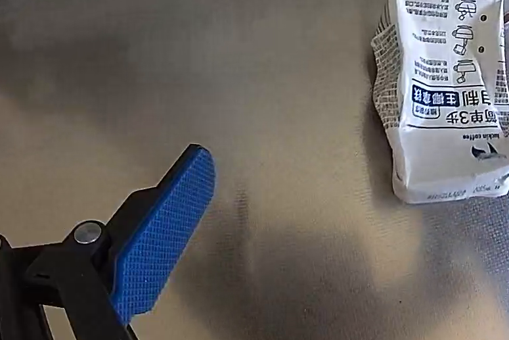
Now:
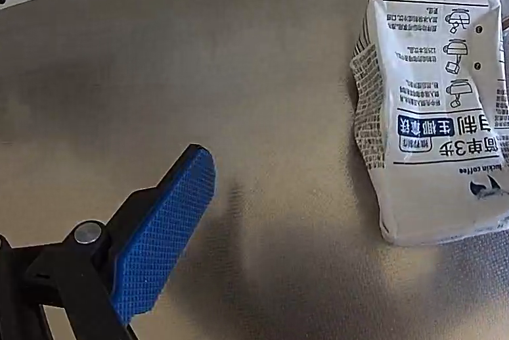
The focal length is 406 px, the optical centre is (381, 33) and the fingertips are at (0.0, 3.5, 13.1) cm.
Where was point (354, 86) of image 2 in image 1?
[373, 64]
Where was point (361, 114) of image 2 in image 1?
[380, 84]
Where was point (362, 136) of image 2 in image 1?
[380, 101]
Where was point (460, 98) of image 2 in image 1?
[465, 76]
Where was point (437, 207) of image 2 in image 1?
[443, 165]
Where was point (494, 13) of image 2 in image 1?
[497, 5]
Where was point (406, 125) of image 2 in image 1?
[418, 94]
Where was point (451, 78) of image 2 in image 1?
[458, 58]
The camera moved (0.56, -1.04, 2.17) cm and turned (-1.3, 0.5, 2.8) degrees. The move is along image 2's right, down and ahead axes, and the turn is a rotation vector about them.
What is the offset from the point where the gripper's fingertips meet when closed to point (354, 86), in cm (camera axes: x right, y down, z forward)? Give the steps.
Same point in image 1: (373, 64)
Lens distortion: small
With the camera's turn undone = (373, 64) rotated by (1.3, -0.5, -2.8) degrees = (371, 55)
Parallax in y = 55 − 86 = -31 px
Pixels from centre = 55 − 33 = 22 px
Depth = (focal length × move down − pixels from centre × move ahead) ÷ parallax = (406 × (-1.04) − 22 × 2.17) ÷ (-31) = (-422.24 − 47.74) ÷ (-31) = -469.98 ÷ (-31) = 15.2 cm
Right of the camera = (x − centre x) × depth ÷ focal length = (354 − 381) × 15.2 ÷ 406 = -1.0 cm
Down from the camera = (y − centre y) × depth ÷ focal length = (86 − 33) × 15.2 ÷ 406 = 2.0 cm
From the fingertips = (right, down, depth) − fingertips = (-1.0, 2.0, 15.2) − (0.0, 3.5, 13.1) = (-1.0, -1.5, 2.1) cm
If I closed now, would that point be between the fingertips? no
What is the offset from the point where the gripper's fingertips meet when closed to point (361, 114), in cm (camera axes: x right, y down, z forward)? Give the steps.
Same point in image 1: (380, 84)
Lens distortion: small
With the camera's turn undone = (380, 84) rotated by (1.3, -0.5, -2.8) degrees = (379, 75)
Parallax in y = 75 − 114 = -39 px
Pixels from centre = 75 − 33 = 42 px
Depth = (focal length × move down − pixels from centre × move ahead) ÷ parallax = (406 × (-1.04) − 42 × 2.17) ÷ (-39) = (-422.24 − 91.14) ÷ (-39) = -513.38 ÷ (-39) = 13.2 cm
Right of the camera = (x − centre x) × depth ÷ focal length = (361 − 381) × 13.2 ÷ 406 = -0.7 cm
Down from the camera = (y − centre y) × depth ÷ focal length = (114 − 33) × 13.2 ÷ 406 = 2.6 cm
From the fingertips = (right, down, depth) − fingertips = (-0.7, 2.6, 13.2) − (0.0, 3.5, 13.1) = (-0.7, -0.9, 0.1) cm
If I closed now, would that point be between the fingertips? yes
